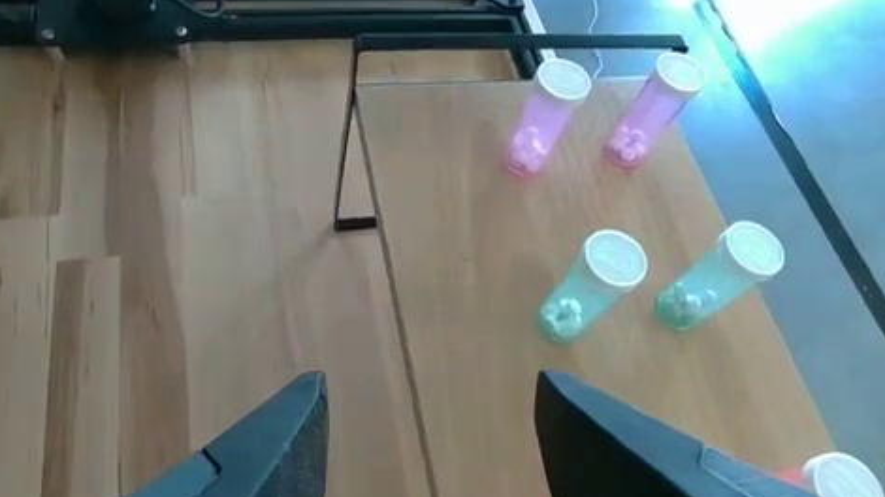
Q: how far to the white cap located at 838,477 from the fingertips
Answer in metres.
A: Roughly 0.189 m.
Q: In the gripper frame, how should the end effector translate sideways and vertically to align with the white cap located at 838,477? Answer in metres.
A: Right: 0.150 m and down: 0.082 m.
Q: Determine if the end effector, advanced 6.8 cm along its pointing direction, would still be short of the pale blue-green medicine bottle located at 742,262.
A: Yes.
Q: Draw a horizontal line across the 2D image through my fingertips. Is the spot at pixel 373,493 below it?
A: Yes.
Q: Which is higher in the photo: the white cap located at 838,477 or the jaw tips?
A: The jaw tips.
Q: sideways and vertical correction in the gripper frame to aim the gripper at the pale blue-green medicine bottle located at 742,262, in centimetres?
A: Right: 13.7 cm and down: 2.2 cm.
